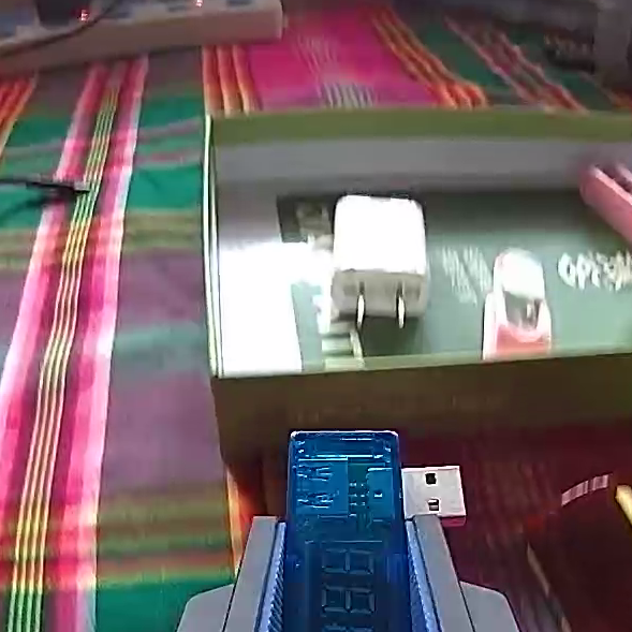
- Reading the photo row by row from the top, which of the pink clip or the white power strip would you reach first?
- the white power strip
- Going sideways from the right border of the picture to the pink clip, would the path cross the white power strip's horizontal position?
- no
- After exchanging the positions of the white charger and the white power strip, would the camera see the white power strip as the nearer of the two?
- yes
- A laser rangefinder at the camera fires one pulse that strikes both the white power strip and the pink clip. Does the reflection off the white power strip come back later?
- yes
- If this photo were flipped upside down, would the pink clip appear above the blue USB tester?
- no
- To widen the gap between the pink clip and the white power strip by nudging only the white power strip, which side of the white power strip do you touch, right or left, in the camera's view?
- right
